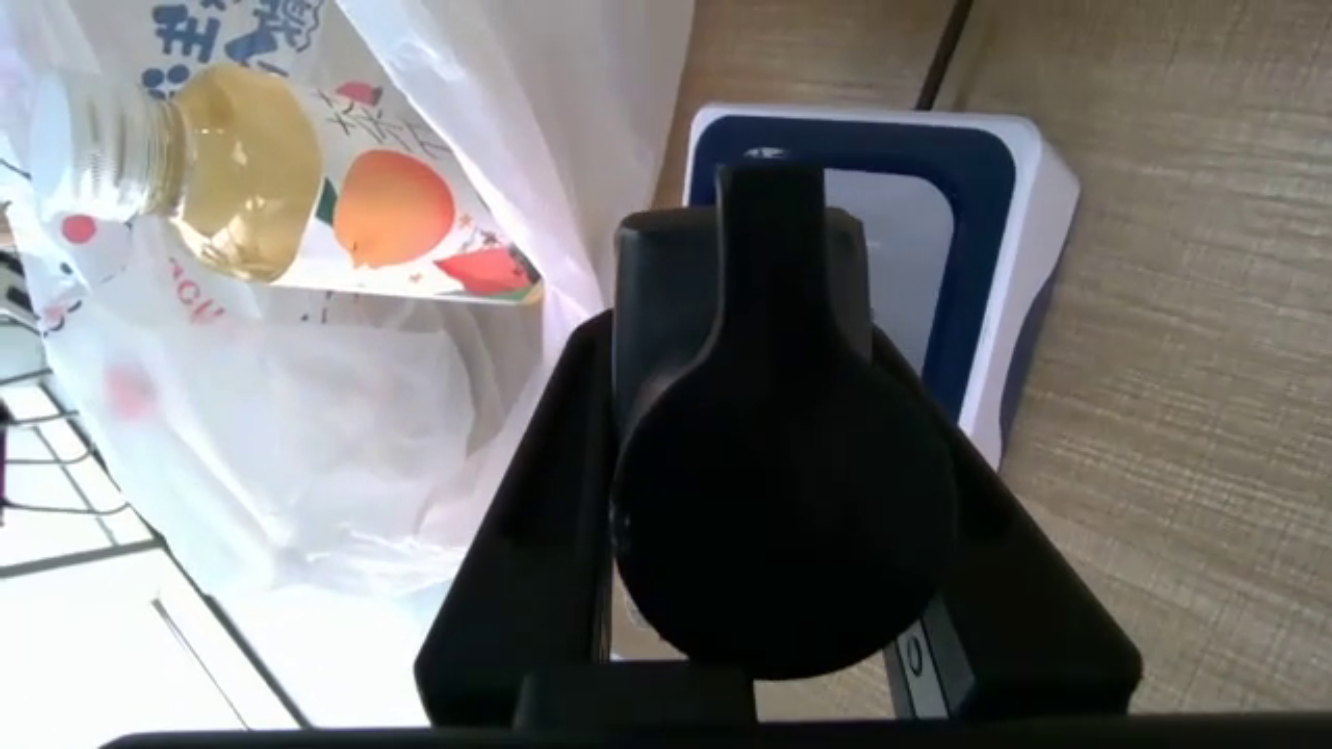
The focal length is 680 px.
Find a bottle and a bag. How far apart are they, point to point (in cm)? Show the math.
Bottle: pixel (313, 194), depth ≈ 20.5 cm
Bag: pixel (306, 415), depth ≈ 32.5 cm
Difference across the image ≈ 10.0 cm
Depth difference = 32.5 - 20.5 = 12.0 cm
Distance = √(difference across the image² + depth difference²) = √(10.0² + 12.0²) = 15.6 cm
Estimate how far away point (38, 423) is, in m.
2.739
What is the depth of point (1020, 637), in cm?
7.0
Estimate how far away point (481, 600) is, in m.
0.073
